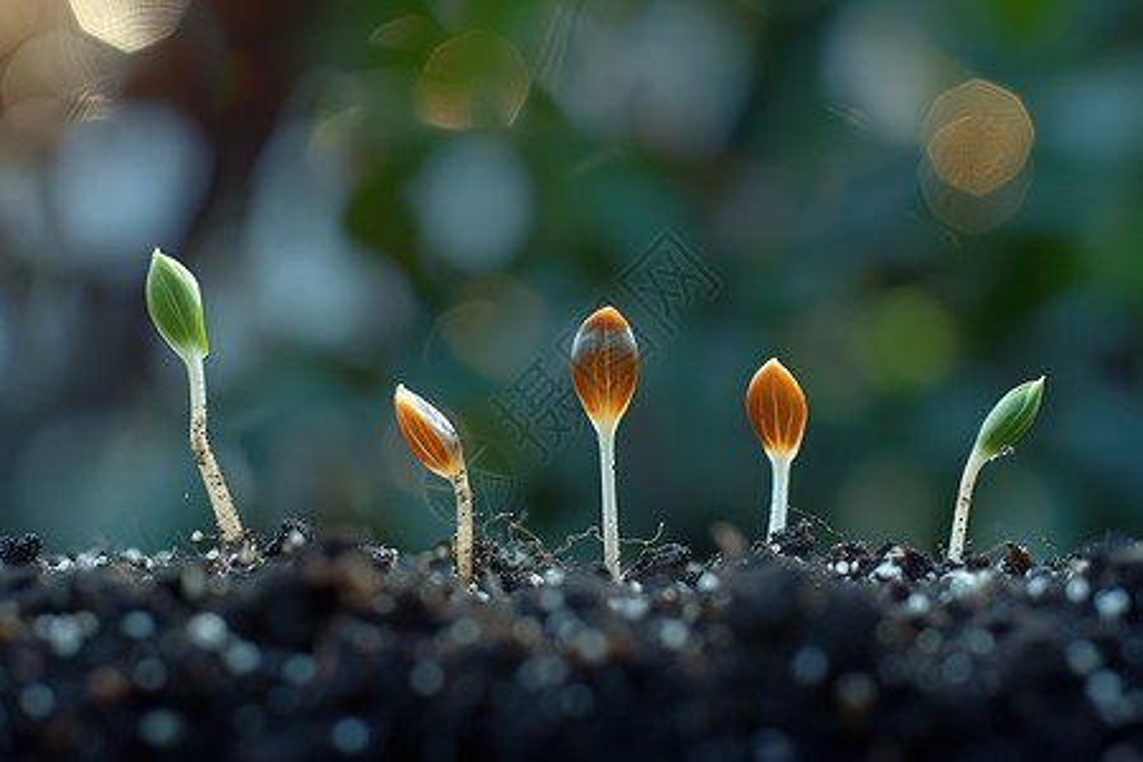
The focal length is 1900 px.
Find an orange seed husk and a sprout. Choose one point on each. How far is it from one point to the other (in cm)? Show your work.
Orange seed husk: at (605, 367), depth ≈ 21.9 cm
Sprout: at (191, 349), depth ≈ 22.7 cm
Offset across the image ≈ 4.9 cm
Depth offset = 22.7 − 21.9 = 0.8 cm
Straight-line distance = √(offset across the image² + depth offset²) = √(4.9² + 0.8²) = 5.0 cm
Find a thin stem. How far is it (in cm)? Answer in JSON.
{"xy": [207, 455], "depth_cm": 22.9}
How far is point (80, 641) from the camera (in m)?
0.182
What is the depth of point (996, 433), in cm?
23.0
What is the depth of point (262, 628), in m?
0.182
